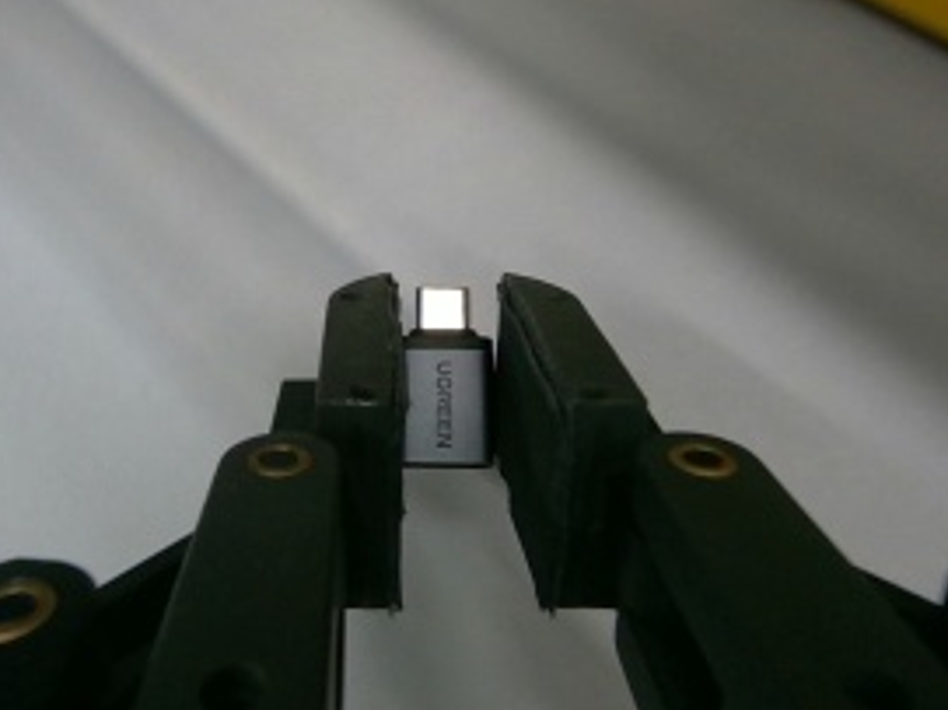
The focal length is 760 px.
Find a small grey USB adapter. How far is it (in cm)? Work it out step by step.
Position in the image: (449, 355)
Edges: (447, 288), (447, 466)
Apparent size = 466 - 288 = 178 px
True size ≈ 2.3 cm
Distance = focal length × true size / apparent size = 760 × 2.3 / 178 = 9.8 cm
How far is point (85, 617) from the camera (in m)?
0.056
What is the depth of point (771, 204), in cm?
13.3
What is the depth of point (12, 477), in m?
0.127
